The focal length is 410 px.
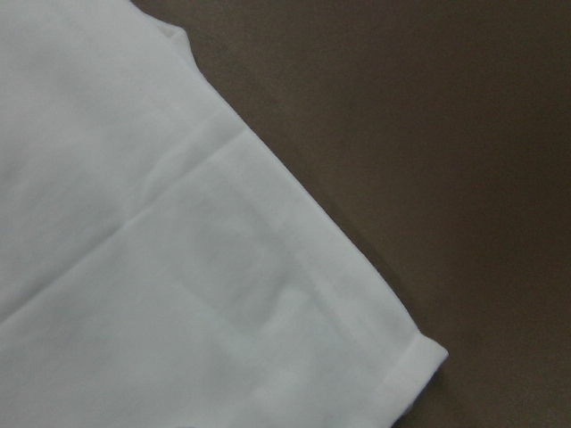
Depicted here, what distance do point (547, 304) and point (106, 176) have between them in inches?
7.36

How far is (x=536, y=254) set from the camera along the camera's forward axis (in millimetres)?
172

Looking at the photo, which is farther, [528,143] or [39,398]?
[528,143]

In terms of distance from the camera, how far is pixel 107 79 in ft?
0.549

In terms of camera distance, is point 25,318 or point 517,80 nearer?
point 25,318

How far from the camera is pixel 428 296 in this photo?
0.551 feet

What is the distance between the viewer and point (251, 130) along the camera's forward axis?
0.170 metres

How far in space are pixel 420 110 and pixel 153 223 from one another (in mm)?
121

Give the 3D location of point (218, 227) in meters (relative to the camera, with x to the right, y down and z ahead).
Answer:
(-0.027, 0.006, 0.164)

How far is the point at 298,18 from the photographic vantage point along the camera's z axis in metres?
0.178

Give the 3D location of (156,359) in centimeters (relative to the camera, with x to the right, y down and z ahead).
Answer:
(-5.0, 5.6, 15.7)

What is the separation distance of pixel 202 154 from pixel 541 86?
0.151 m

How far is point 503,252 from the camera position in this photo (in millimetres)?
172

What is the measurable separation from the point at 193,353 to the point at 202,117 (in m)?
0.093

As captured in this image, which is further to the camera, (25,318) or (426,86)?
(426,86)

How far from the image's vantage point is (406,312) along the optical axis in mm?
165

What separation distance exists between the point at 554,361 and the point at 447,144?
99 mm

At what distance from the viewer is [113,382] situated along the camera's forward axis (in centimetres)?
15.6

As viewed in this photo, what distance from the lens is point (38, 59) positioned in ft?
0.549

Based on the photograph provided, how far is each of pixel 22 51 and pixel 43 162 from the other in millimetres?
48

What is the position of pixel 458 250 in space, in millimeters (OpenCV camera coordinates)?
(71, 16, 171)
